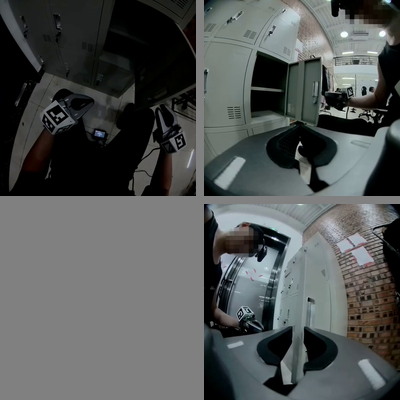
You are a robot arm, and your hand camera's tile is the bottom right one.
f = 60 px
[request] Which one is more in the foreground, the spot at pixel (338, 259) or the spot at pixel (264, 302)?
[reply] spot at pixel (338, 259)
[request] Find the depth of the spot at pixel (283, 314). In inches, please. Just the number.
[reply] 31.5
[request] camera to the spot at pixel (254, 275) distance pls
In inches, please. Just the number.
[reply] 36.0
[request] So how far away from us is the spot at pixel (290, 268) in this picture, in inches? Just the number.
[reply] 37.3
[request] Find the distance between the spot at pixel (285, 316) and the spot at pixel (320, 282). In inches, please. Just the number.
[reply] 24.4
